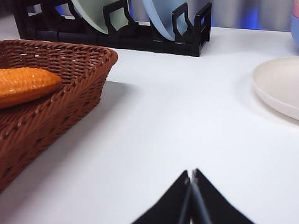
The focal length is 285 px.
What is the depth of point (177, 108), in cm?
40.4
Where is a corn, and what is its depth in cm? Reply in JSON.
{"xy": [18, 85], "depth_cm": 34.1}
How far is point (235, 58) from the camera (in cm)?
57.7
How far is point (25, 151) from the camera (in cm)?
27.1
